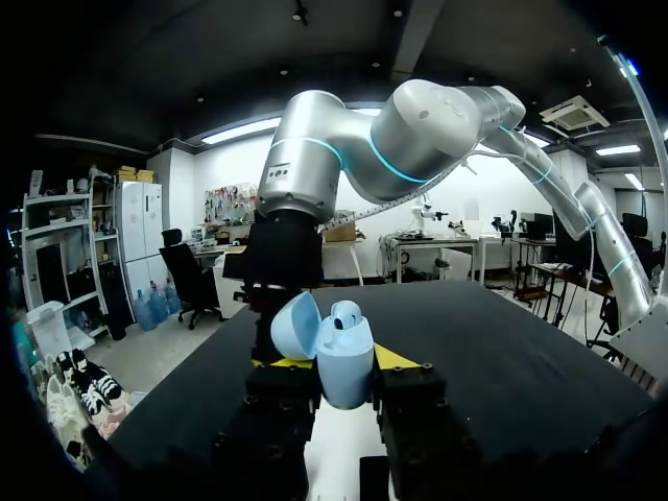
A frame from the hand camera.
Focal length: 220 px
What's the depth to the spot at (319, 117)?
The camera is separated from the spot at (319, 117) by 22.3 centimeters.
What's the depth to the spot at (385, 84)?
The camera is separated from the spot at (385, 84) by 221.0 centimeters.
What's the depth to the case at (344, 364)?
The camera is separated from the case at (344, 364) by 8.4 centimeters.
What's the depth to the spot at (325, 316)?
The camera is separated from the spot at (325, 316) by 47.2 centimeters.
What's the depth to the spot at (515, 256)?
The camera is separated from the spot at (515, 256) by 294.5 centimeters.
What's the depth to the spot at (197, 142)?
The camera is separated from the spot at (197, 142) by 270.8 centimeters.
